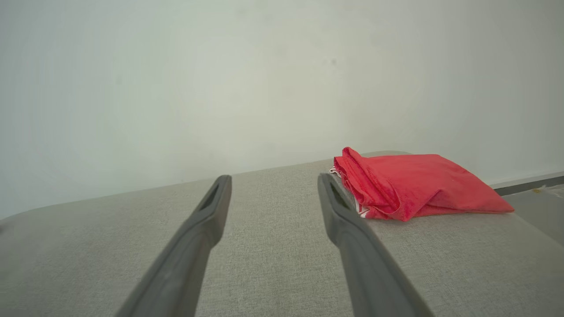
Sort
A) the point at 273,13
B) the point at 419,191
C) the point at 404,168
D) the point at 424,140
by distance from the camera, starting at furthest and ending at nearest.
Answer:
the point at 424,140, the point at 273,13, the point at 404,168, the point at 419,191

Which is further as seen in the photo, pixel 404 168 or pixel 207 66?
pixel 207 66

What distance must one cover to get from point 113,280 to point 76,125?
56.8 centimetres

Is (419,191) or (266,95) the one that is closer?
(419,191)

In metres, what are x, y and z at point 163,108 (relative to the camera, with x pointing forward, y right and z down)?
(0.589, -0.326, -0.137)

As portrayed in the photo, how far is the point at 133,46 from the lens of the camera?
530 millimetres

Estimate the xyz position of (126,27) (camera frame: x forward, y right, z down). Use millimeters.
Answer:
(515, -385, -322)

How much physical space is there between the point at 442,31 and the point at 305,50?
36.6cm

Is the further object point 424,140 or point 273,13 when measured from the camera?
point 424,140

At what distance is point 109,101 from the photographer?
22.66 inches

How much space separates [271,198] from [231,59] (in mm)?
389

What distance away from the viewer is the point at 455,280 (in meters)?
0.20

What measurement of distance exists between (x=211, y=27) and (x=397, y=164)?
522 millimetres

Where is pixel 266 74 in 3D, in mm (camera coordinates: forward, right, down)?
(569, -40, -220)

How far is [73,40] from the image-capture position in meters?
0.52

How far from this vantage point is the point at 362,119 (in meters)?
0.63

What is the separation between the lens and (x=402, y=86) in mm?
596

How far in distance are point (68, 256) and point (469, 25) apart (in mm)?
978

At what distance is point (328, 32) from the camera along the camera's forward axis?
539 millimetres

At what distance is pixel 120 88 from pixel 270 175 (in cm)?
48.0

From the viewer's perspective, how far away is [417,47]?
0.56 m

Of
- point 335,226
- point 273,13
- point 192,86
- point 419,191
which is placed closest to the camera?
point 335,226

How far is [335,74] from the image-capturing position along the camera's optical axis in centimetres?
57.6
